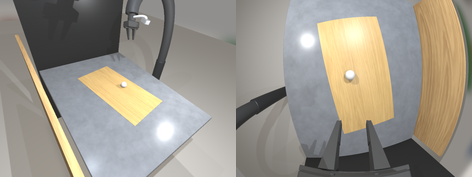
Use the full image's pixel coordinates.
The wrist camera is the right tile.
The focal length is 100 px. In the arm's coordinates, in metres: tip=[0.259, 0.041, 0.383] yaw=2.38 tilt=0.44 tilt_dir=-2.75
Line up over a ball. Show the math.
Ball: at (350, 75)
Spot straight below the gripper: (339, 85)
Gap right in the image ~ 0.040 m
Gap up in the image ~ 0.048 m
Image right, in the arm's axes = (cos(yaw), sin(yaw)) = (cos(2.38), sin(2.38)) = (-0.724, 0.690)
Image up, in the arm's axes = (-sin(yaw), cos(yaw)) = (-0.690, -0.724)
Move = gap right * image right + gap up * image up = 0.040 * (-0.724, 0.690) + 0.048 * (-0.690, -0.724) = (-0.062, -0.007) m
Target = tip + move = (0.259, 0.041) + (-0.062, -0.007) = (0.197, 0.034) m
Distance to move = sqrt((-0.062)**2 + (-0.007)**2) = 0.062 m
Lined up before the move (within 0.02 m)? 0.062 >= 0.02, so no
